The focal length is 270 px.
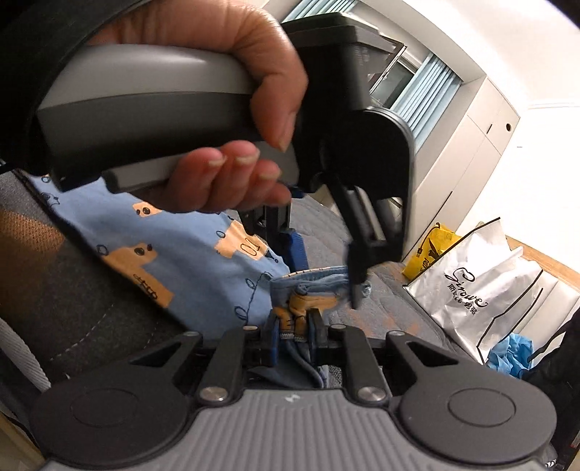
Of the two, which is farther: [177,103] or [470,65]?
[470,65]

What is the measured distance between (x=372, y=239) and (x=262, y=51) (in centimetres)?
11.4

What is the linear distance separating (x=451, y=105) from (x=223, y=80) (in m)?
2.852

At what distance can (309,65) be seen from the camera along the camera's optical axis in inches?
3.80

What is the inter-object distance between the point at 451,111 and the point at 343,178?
269.3 centimetres

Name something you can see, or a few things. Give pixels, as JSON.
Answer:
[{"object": "pants", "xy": [174, 254]}]

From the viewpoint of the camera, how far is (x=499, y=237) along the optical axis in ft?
1.969

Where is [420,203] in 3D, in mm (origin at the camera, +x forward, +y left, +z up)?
(1946, -1022, 364)

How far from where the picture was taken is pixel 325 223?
2.873ft

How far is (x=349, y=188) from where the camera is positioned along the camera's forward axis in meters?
0.136

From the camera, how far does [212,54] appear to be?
0.239ft

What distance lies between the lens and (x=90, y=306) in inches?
3.86

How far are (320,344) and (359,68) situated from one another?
4.47 inches

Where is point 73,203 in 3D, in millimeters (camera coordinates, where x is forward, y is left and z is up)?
(132, 144, 31)

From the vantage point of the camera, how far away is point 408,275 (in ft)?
3.310

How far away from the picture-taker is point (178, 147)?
80 mm

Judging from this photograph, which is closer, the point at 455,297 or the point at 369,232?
the point at 369,232

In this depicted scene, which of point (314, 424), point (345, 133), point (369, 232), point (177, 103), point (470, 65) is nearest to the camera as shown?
point (314, 424)
